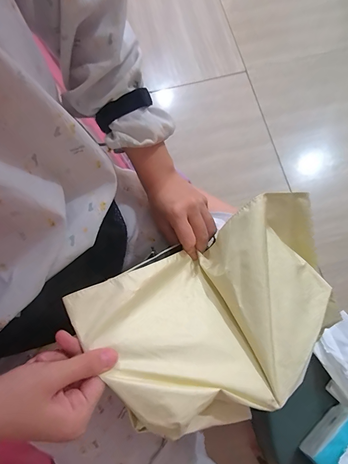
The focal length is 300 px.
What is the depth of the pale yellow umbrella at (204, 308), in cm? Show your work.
Endpoints: (72, 326), (310, 201)
True span: about 28.6 cm
Span in pixels = sqrt((310 - 72)^2 + (326 - 201)^2) = 269 px
Depth = focal length * true span / span in pixels = 300 * 28.6 / 269 = 31.9 cm
